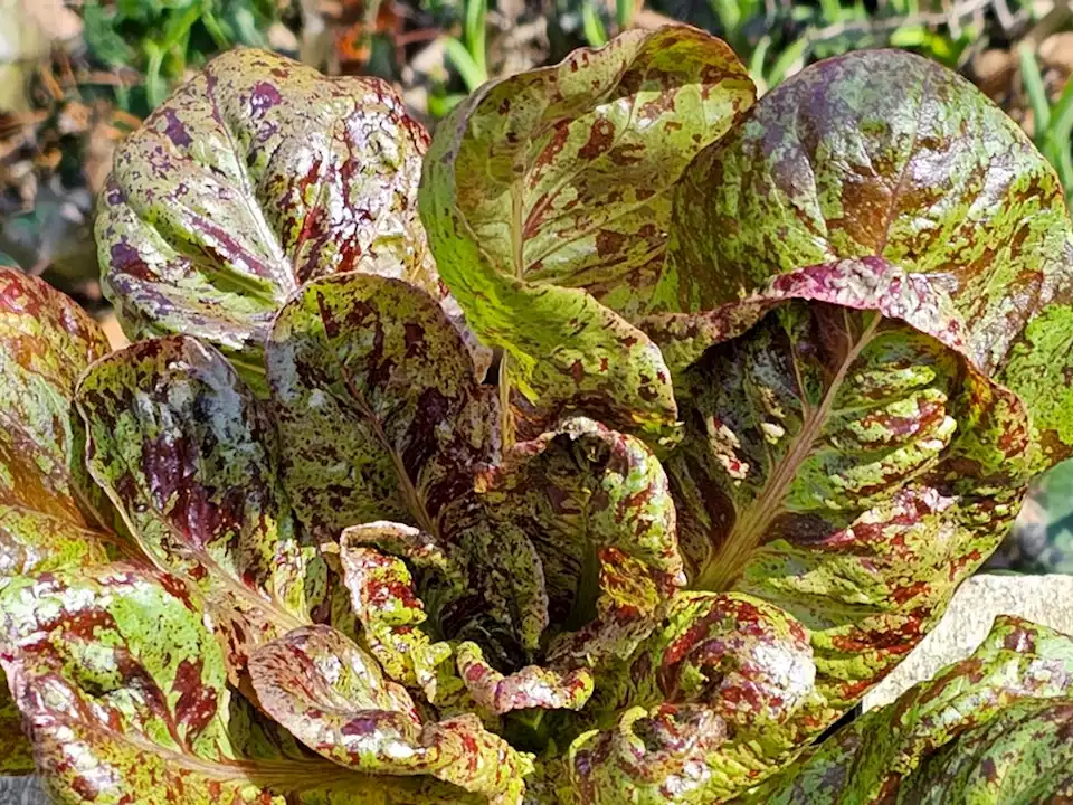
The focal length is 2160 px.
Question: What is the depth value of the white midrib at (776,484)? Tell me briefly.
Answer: 57.6cm from the camera.

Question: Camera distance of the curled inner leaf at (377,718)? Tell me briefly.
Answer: Looks like 54.8cm.

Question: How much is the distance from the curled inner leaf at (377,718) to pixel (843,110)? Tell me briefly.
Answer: Roughly 19.3cm.

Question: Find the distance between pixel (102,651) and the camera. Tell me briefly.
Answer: Approximately 55.9cm.

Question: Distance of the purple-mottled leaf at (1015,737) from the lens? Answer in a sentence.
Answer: The purple-mottled leaf at (1015,737) sits about 53.1cm away.

